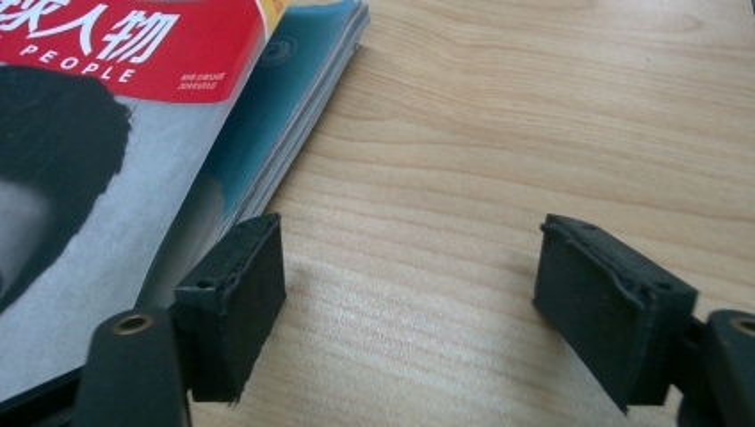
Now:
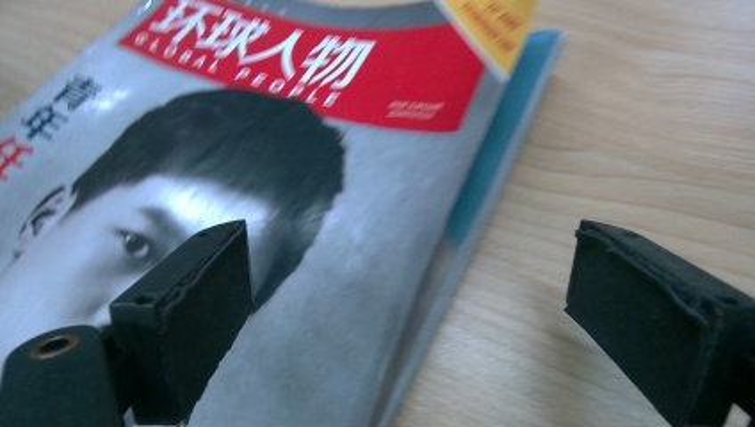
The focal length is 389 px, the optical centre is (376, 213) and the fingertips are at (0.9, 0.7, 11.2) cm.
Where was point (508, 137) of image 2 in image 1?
[300, 107]
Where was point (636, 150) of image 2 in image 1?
[438, 116]
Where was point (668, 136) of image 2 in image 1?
[468, 102]
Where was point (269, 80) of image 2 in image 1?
[62, 57]
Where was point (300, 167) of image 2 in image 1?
[80, 148]
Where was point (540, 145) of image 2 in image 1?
[347, 115]
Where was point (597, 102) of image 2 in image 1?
[407, 72]
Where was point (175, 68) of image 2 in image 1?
out of view
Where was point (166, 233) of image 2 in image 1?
out of view
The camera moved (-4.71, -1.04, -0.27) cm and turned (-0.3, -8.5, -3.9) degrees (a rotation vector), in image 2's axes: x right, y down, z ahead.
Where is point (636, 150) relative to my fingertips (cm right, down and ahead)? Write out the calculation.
In image 1: (438, 116)
Lens distortion: small
Corrected for the turn = (438, 116) rotated by (0.3, 8.5, 3.9) degrees = (506, 117)
Disparity in x = 506 - 636 = -130 px
Pixels from centre = 506 - 376 = 130 px
Depth = (focal length * move right - pixels from centre * move ahead) / disparity = (389 * (-4.71) - 130 * (-0.27)) / (-130) = (-1832.19 - (-35.1)) / (-130) = -1797.09 / (-130) = 13.8 cm
Right of the camera = (x - centre x) * depth / focal length = (636 - 376) * 13.8 / 389 = 9.2 cm
Down from the camera = (y - centre y) * depth / focal length = (150 - 213) * 13.8 / 389 = -2.2 cm
Offset = (right, down, depth) - fingertips = (9.2, -2.2, 13.8) - (0.9, 0.7, 11.2) = (8.3, -2.9, 2.6) cm
Would closing now pinch that exact spot? no
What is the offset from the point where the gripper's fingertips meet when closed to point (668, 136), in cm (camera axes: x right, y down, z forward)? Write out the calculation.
In image 1: (468, 102)
Lens distortion: small
Corrected for the turn = (468, 102) rotated by (0.3, 8.5, 3.9) degrees = (540, 103)
Disparity in x = 540 - 668 = -128 px
Pixels from centre = 540 - 376 = 164 px
Depth = (focal length * move right - pixels from centre * move ahead) / disparity = (389 * (-4.71) - 164 * (-0.27)) / (-128) = (-1832.19 - (-44.28)) / (-128) = -1787.91 / (-128) = 14.0 cm
Right of the camera = (x - centre x) * depth / focal length = (668 - 376) * 14.0 / 389 = 10.5 cm
Down from the camera = (y - centre y) * depth / focal length = (136 - 213) * 14.0 / 389 = -2.8 cm
Offset = (right, down, depth) - fingertips = (10.5, -2.8, 14.0) - (0.9, 0.7, 11.2) = (9.6, -3.5, 2.8) cm
Would closing now pinch that exact spot? no
